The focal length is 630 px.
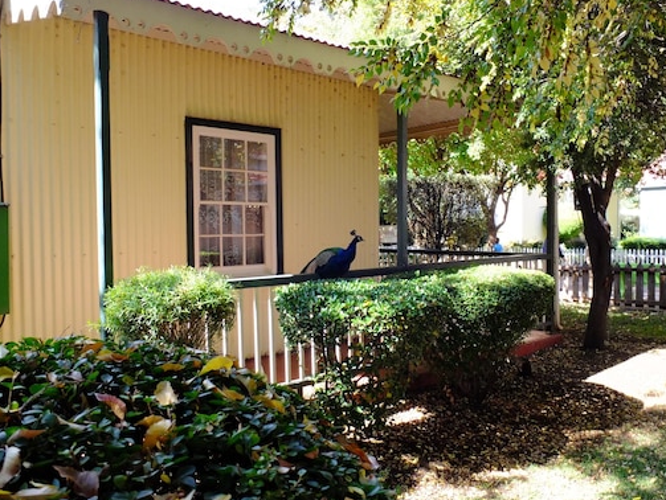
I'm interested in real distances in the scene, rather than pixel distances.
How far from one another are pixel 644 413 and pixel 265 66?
18.0 ft

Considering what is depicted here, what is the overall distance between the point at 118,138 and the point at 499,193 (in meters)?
15.5

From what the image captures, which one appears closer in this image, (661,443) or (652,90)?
(661,443)

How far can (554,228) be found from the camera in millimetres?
10339

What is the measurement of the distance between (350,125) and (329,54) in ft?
7.59

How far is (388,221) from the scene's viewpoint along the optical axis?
20937 millimetres

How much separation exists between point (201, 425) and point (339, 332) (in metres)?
3.30

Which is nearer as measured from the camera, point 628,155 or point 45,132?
point 45,132

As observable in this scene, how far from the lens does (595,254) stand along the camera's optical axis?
9.74 m

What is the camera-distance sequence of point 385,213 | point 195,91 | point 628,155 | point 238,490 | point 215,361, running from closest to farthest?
point 238,490
point 215,361
point 195,91
point 628,155
point 385,213

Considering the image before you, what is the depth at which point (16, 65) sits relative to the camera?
5.35m

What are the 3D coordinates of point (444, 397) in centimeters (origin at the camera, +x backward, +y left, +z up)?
(-661, -117, -155)

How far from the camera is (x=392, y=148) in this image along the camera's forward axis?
11981 mm

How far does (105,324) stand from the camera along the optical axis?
453 centimetres

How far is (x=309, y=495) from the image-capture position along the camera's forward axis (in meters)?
1.44

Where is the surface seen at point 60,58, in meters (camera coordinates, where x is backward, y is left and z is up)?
(-5.63, 2.45, 1.72)

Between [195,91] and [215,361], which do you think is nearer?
[215,361]

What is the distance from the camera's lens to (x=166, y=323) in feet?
13.8

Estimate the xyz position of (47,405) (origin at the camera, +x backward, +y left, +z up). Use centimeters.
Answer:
(-160, 73, -40)

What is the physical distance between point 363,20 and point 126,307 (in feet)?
42.6

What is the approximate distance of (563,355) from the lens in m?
9.06

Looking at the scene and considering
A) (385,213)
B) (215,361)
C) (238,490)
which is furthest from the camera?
(385,213)

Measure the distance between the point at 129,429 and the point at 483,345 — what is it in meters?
4.72
